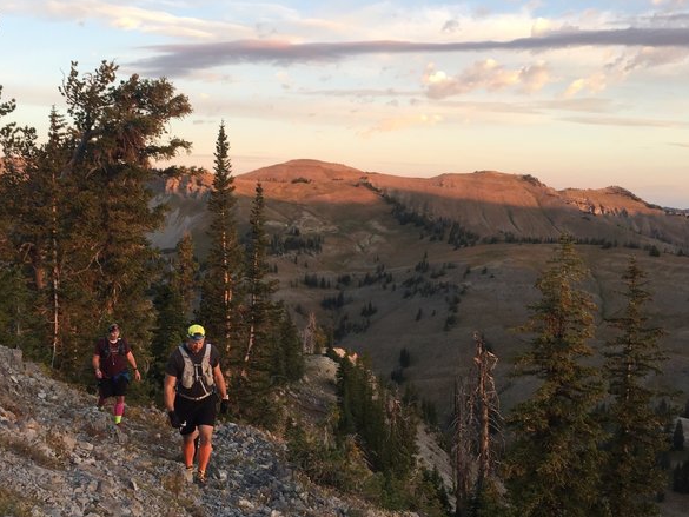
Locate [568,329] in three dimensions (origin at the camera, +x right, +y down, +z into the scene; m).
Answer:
(9.50, 3.02, 27.00)

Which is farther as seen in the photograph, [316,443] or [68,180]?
[68,180]

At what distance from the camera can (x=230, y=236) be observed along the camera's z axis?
40631mm

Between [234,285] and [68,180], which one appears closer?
[68,180]

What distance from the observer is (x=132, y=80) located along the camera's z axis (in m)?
33.0

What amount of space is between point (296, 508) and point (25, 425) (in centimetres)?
583

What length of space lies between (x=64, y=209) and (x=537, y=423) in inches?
916

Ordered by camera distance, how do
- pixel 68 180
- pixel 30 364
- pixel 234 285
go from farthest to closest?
pixel 234 285 > pixel 68 180 > pixel 30 364

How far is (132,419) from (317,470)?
5524 mm

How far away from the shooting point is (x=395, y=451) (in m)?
62.0

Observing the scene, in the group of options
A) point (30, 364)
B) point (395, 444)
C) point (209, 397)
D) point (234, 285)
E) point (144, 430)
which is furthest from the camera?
point (395, 444)

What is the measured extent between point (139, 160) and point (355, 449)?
67.4 feet

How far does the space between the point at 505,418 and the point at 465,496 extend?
296 inches

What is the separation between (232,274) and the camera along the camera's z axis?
4146 centimetres

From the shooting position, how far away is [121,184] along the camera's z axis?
3188 centimetres

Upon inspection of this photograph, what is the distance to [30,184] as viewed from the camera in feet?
98.9

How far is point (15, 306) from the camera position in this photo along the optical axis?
84.3 ft

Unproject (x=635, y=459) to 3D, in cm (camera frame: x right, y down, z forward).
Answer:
(1315, 914, 2870)

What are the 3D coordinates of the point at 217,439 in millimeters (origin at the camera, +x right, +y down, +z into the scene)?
(-3412, 4865, 16488)

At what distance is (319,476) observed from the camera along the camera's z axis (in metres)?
14.9

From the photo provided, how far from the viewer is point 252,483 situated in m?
13.6

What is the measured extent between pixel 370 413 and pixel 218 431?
59.8 meters
